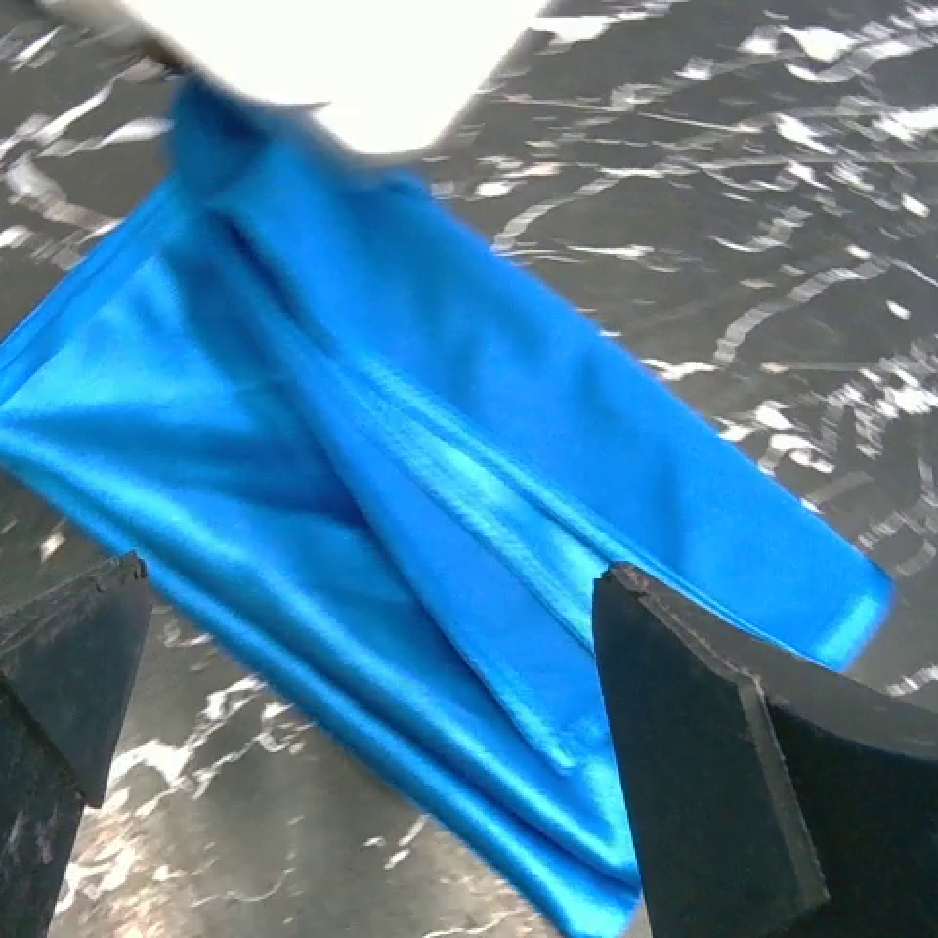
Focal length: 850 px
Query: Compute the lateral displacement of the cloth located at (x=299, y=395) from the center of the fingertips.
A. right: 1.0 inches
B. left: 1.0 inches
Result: B
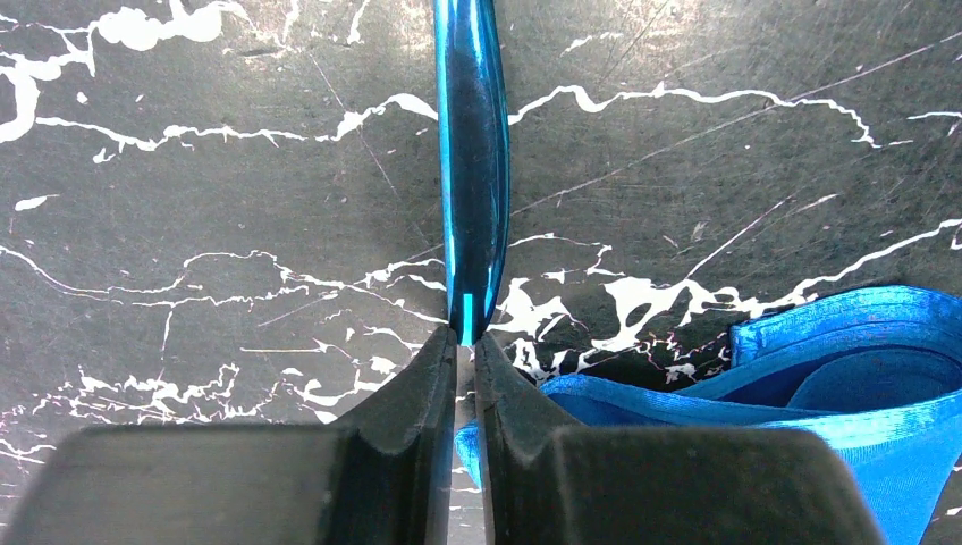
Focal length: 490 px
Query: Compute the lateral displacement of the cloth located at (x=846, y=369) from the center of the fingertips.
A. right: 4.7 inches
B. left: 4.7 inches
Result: A
